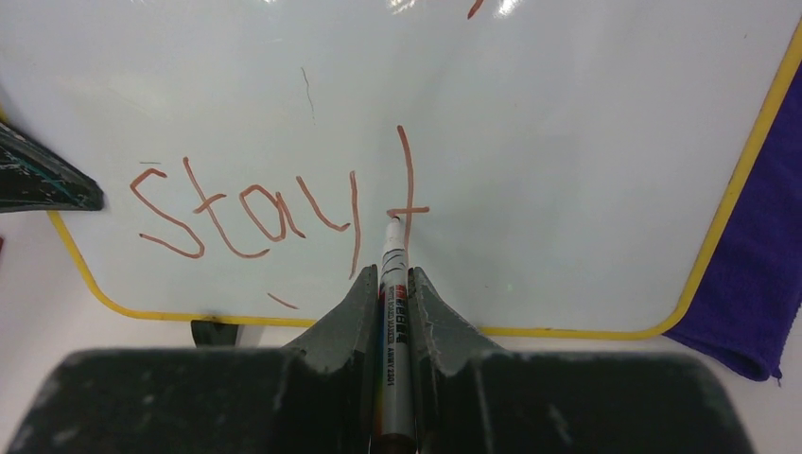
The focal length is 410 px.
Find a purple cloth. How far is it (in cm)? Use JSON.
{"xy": [733, 326], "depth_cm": 24.1}
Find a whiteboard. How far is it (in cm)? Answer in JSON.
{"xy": [575, 106], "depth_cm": 18.4}
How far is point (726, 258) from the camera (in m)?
0.261
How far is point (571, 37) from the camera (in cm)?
17.0
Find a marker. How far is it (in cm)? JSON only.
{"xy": [393, 432], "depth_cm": 7.8}
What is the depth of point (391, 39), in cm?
17.6
